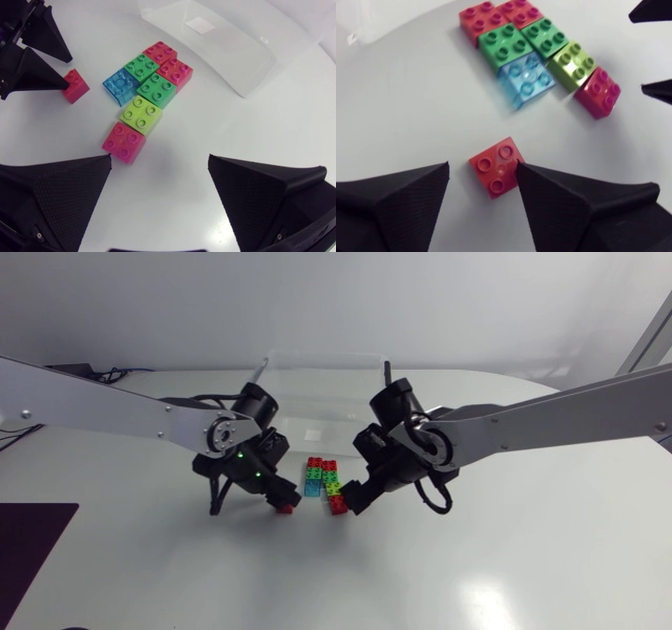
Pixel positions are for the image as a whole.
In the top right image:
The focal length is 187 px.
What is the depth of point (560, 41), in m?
0.135
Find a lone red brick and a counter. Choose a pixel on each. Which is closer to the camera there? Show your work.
Lone red brick: at (496, 166), depth ≈ 11.7 cm
Counter: at (350, 107), depth ≈ 14.3 cm
Comparison: 11.7 < 14.3
Answer: lone red brick
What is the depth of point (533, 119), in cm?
14.3
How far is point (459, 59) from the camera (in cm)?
15.2
